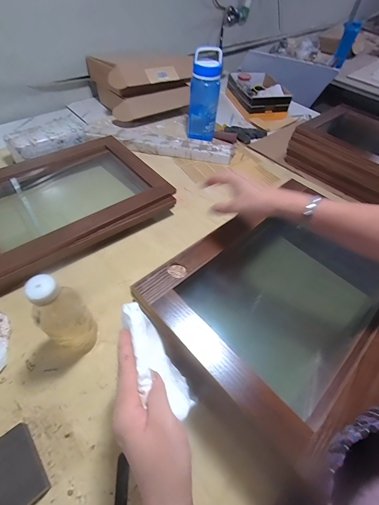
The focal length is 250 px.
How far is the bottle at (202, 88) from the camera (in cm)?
89.2
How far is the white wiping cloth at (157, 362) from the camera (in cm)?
29.5
